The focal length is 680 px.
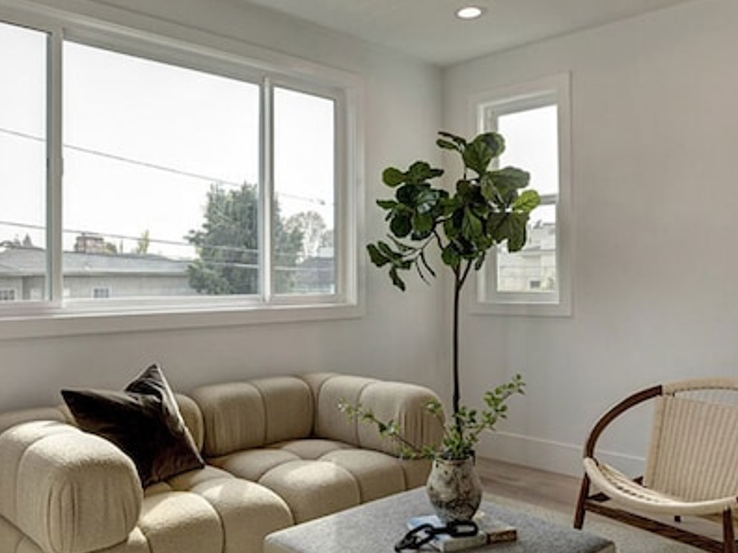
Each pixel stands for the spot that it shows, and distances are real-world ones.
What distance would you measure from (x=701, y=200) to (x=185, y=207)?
277cm

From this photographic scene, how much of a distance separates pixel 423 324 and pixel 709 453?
214cm

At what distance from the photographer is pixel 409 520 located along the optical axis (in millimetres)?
2161

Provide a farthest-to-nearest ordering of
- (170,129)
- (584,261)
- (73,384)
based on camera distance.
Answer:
(584,261), (170,129), (73,384)

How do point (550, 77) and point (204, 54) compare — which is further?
point (550, 77)

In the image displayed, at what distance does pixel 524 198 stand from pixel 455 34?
1.14 m

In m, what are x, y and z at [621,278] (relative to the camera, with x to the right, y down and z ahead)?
(1.49, 0.02, 4.06)

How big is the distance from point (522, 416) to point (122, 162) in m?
2.92

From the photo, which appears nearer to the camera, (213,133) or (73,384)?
(73,384)

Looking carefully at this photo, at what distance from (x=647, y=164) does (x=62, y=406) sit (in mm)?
3332

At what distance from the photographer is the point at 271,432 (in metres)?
3.33

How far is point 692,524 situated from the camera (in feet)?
10.8

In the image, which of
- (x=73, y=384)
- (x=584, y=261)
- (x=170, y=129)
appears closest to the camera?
(x=73, y=384)

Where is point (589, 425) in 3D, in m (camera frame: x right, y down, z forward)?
(1.35, 0.92, 4.15)

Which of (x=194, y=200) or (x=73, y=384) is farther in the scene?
(x=194, y=200)

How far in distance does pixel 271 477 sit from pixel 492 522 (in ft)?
3.40

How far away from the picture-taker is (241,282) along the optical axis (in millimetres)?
3834

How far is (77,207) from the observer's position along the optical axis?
125 inches

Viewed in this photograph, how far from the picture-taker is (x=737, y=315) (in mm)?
3606

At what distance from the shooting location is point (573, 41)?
4300 millimetres

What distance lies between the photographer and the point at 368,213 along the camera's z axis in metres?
4.45

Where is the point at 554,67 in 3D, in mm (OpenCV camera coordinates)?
(1155, -1296, 4383)

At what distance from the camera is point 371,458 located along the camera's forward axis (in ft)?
10.0
